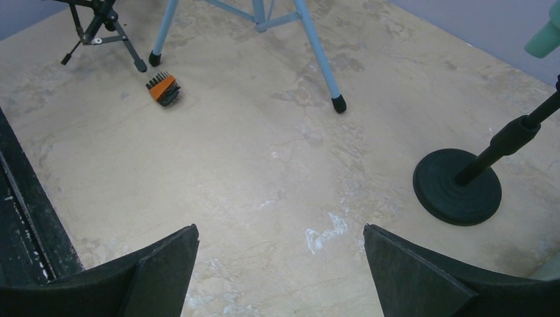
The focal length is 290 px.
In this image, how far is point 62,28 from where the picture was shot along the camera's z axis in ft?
2.011

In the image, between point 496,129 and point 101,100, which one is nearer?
point 496,129

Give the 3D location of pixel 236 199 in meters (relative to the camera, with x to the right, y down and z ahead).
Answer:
(-0.069, 0.053, 0.404)

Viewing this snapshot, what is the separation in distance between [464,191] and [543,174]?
0.129 m

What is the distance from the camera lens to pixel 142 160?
0.444 metres

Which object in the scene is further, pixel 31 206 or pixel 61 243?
pixel 31 206

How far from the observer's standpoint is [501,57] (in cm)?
49.2

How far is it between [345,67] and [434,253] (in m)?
0.460

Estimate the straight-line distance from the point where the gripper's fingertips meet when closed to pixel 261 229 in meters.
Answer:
0.243

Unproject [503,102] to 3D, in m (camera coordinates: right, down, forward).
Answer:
(0.349, -0.096, 0.452)

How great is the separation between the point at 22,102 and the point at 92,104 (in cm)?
13.9

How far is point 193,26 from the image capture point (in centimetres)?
58.7

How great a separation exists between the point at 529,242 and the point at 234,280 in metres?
0.370

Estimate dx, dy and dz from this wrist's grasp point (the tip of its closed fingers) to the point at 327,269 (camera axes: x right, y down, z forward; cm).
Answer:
(5.5, 9.7, 20.6)

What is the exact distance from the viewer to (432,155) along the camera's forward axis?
403mm

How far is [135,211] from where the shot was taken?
406mm

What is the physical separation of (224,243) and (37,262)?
0.825ft

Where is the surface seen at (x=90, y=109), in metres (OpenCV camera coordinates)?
(-0.343, -0.092, 0.500)

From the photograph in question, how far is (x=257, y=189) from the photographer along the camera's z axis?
408 mm

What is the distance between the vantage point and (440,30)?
1.762 ft

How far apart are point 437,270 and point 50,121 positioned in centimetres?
62.1

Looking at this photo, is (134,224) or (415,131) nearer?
(134,224)

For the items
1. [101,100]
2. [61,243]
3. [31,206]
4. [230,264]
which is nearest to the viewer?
[230,264]

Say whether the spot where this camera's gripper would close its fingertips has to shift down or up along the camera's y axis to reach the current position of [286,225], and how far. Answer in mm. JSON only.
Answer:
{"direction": "down", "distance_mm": 49}

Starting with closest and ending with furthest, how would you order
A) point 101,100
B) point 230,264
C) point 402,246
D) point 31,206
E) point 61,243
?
point 402,246, point 230,264, point 61,243, point 31,206, point 101,100

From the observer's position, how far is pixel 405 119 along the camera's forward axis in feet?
1.472

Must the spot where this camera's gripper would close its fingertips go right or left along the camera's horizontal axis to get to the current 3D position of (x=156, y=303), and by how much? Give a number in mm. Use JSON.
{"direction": "left", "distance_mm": 41}
